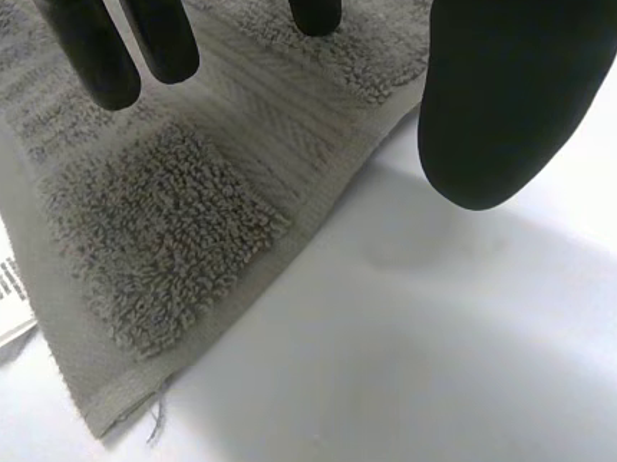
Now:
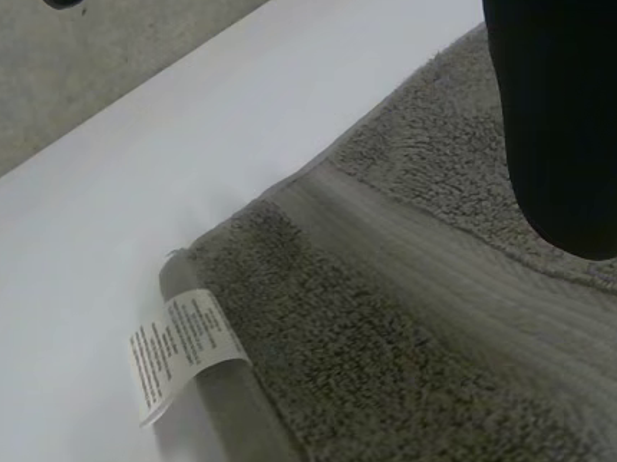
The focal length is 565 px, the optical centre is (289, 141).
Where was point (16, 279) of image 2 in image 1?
out of view
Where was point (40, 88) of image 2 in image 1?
out of view
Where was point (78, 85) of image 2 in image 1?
out of view
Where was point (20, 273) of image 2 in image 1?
out of view
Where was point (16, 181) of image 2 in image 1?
out of view
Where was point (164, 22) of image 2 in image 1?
out of view
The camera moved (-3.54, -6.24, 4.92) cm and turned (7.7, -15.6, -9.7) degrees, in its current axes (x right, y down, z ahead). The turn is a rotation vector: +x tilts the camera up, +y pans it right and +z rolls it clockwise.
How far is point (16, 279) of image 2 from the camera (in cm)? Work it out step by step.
In image 1: out of view, so can't triangulate
Depth ≈ 37.9 cm
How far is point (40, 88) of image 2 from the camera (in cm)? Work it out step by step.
In image 1: out of view, so can't triangulate
Depth ≈ 60.3 cm
